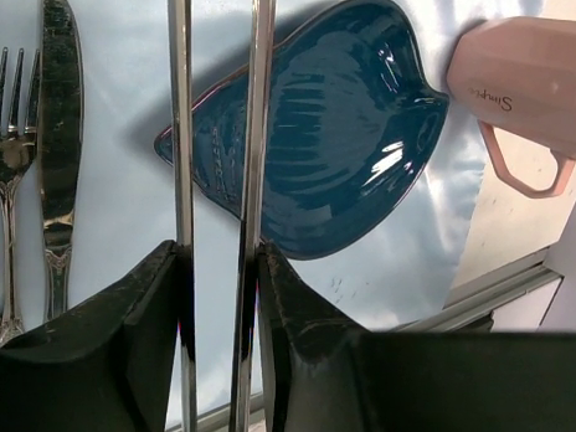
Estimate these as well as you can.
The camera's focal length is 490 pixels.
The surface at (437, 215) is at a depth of 0.450 m.
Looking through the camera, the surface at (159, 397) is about 0.107 m away.
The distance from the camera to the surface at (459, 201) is 0.461 m.
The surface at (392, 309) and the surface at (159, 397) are 0.396 m apart.
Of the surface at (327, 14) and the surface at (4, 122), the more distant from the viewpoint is the surface at (327, 14).
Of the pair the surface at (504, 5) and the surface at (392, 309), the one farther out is the surface at (392, 309).
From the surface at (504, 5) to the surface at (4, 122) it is 0.361 m.
